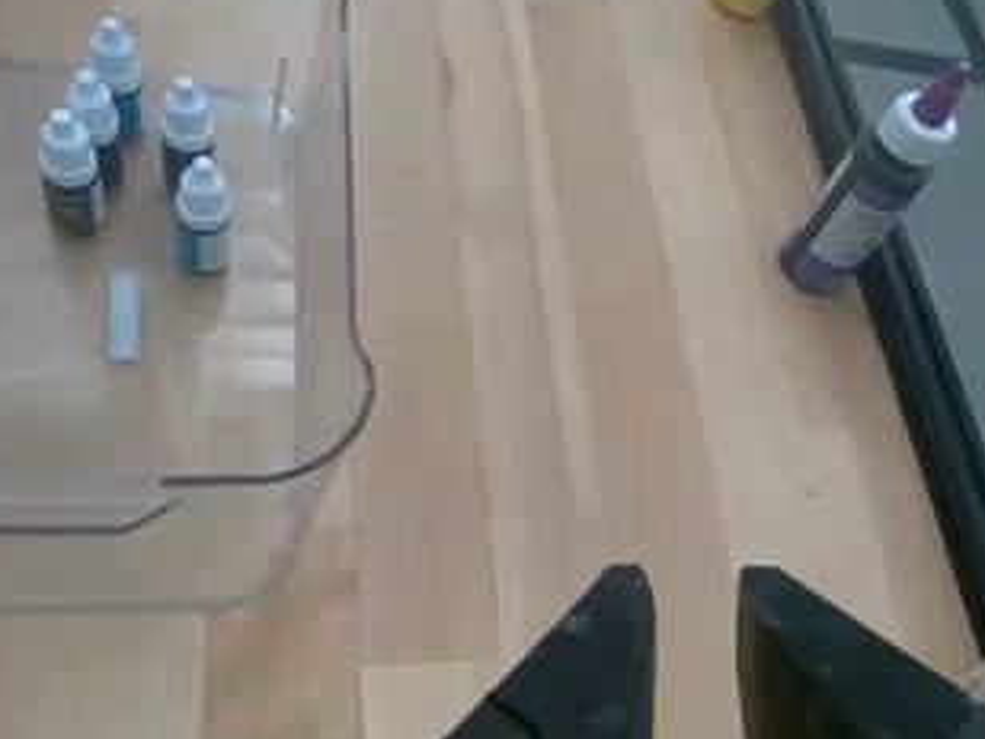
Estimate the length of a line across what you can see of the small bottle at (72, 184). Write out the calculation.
True size ≈ 4.7 cm
Endpoints: (62, 109), (80, 239)
Size in the image = √((80 − 62)² + (239 − 109)²) = 131 px
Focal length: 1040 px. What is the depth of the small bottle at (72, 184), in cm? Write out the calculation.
Depth = focal length × true size ÷ size in the image = 1040 × 4.7 ÷ 131 = 37.3 cm
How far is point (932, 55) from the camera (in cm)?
214.4
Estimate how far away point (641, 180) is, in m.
0.479
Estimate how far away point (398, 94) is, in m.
0.460
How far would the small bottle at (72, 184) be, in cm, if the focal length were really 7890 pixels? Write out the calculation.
Depth = focal length × true size ÷ size in the image = 7890 × 4.7 ÷ 131 = 283.1 cm
